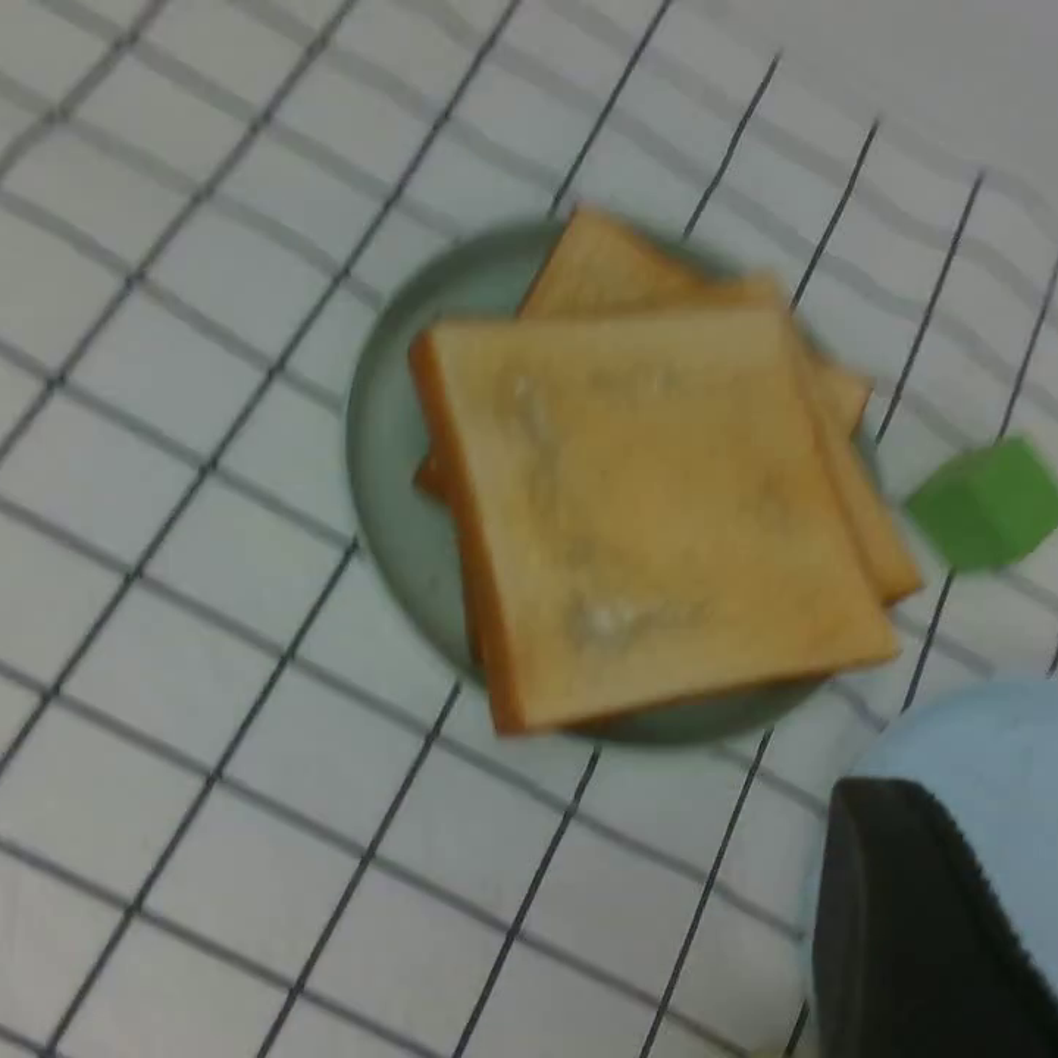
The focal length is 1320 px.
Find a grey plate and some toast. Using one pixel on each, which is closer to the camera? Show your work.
Grey plate: pixel (473, 281), depth ≈ 43.5 cm
Toast: pixel (663, 567), depth ≈ 37.6 cm
Comparison: 37.6 < 43.5
Closer to the camera: toast
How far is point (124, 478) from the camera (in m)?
0.381
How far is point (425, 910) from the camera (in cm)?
37.7
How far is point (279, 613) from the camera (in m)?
0.386
